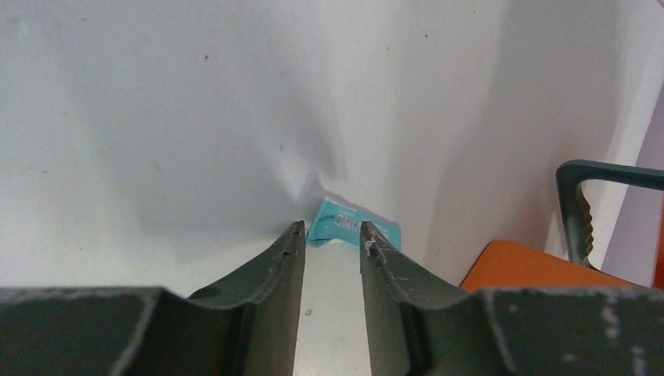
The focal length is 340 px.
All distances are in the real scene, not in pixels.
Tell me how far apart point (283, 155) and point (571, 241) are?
0.36 m

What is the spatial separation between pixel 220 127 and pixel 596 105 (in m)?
0.39

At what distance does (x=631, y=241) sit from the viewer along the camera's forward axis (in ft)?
1.79

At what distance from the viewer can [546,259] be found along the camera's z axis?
0.798 ft

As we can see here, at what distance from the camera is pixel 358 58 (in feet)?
0.48

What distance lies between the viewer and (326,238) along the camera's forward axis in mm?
159

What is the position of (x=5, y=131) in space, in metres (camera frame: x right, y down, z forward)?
(-0.084, -0.014, 0.085)

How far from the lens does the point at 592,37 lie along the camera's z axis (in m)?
0.29

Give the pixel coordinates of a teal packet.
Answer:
[354,223]

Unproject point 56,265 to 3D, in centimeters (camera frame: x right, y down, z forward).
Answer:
(-8.3, 2.3, 9.9)

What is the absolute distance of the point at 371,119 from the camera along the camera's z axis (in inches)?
6.31

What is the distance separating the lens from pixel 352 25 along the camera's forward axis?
5.52 inches

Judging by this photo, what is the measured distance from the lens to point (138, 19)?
9.6 cm

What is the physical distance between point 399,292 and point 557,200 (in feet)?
1.13

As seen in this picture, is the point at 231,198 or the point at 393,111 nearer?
the point at 231,198

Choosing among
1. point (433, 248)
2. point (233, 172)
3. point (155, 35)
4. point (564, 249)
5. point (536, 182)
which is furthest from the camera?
point (564, 249)

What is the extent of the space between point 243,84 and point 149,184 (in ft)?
0.15

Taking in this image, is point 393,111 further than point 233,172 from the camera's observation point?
Yes
